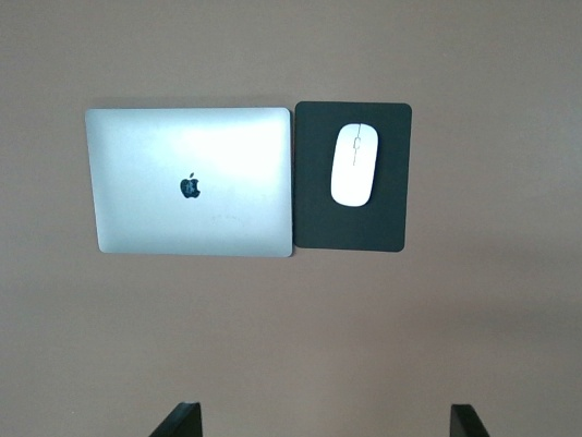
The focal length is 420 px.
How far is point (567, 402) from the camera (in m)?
0.65
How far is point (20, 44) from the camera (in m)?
0.60
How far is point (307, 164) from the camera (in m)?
0.61
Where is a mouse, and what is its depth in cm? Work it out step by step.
Location: (356, 141)
Edge pixels: (348, 206), (360, 123)
Size in pixels = sqrt((360 - 348)^2 + (206 - 123)^2) = 84 px
True size: about 11.5 cm
Depth = focal length * true size / size in pixels = 420 * 11.5 / 84 = 57.5 cm
